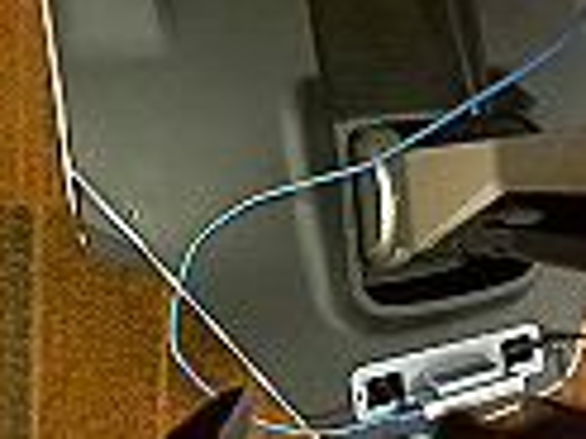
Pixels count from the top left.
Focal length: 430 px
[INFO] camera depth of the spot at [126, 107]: 38.0 cm.
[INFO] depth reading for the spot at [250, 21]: 40.1 cm.
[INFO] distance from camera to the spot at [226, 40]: 39.7 cm.
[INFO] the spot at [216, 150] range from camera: 39.7 cm.
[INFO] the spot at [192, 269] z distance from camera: 38.2 cm.
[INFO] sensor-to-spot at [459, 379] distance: 41.1 cm.
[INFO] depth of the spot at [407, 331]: 41.4 cm.
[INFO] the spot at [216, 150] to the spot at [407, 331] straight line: 24.9 cm.
